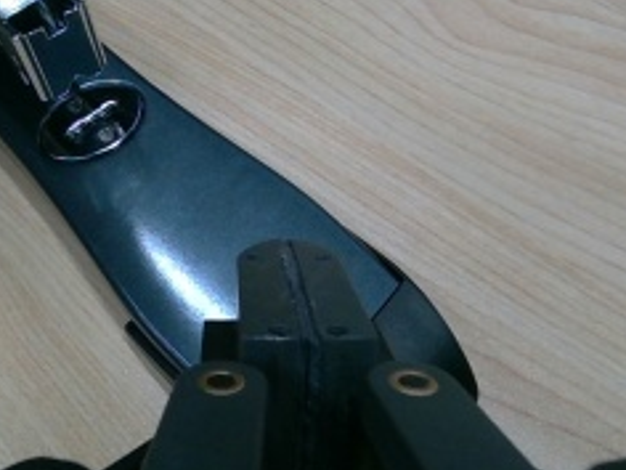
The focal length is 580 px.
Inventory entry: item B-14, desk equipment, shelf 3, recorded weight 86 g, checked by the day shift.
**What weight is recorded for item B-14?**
The recorded weight is 86 g.

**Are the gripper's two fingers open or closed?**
The fingers are closed, with their tips pressed together.

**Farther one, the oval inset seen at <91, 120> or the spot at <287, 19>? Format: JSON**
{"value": "spot at <287, 19>"}

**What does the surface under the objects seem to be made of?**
It seems to be made of light wood, or a material with a wood-grain finish.

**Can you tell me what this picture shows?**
A black gripper is positioned over a dark, glossy stapler-like object with a shiny chrome part, lying on a pale wood-grain surface.

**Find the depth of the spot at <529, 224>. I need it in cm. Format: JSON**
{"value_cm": 14.7}

